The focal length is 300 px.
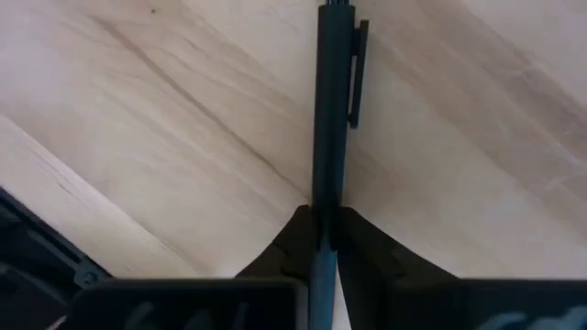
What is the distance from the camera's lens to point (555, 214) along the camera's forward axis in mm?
94

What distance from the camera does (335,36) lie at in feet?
0.273

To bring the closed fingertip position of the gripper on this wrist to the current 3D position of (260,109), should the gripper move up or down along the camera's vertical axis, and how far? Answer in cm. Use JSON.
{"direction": "up", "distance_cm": 3.8}

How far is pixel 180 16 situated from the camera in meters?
0.096

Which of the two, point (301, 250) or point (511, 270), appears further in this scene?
point (511, 270)

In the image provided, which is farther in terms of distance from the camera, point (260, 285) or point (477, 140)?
point (477, 140)

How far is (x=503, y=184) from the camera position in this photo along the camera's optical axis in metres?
0.093

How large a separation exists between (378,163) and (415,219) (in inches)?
0.94

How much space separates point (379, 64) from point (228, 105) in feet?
0.165

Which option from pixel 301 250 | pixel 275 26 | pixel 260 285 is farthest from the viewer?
pixel 275 26

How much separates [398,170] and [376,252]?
37 mm

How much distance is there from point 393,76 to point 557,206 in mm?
66

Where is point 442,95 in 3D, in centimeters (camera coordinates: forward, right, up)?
(8.9, 4.4, 2.1)

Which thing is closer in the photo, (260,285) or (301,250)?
(260,285)

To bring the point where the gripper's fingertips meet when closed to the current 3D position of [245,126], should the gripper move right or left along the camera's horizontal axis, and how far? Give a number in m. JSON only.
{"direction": "left", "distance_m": 0.028}

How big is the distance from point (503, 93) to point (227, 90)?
8.4 centimetres

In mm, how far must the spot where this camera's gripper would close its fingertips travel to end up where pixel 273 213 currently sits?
19

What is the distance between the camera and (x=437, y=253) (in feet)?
0.340

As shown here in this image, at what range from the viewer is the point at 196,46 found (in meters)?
0.098

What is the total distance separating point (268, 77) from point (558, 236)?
106 millimetres

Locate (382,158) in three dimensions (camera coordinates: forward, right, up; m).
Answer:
(0.097, 0.028, 0.003)

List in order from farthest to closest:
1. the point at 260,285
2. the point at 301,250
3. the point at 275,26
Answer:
the point at 275,26
the point at 301,250
the point at 260,285

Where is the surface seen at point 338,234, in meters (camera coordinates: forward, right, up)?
(0.093, 0.013, -0.021)

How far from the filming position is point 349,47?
0.276 ft

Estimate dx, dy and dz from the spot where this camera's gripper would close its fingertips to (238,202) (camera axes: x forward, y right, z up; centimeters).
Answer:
(0.4, -3.2, 0.5)

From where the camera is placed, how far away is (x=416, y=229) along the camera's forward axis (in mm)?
103

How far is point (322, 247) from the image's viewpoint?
99mm
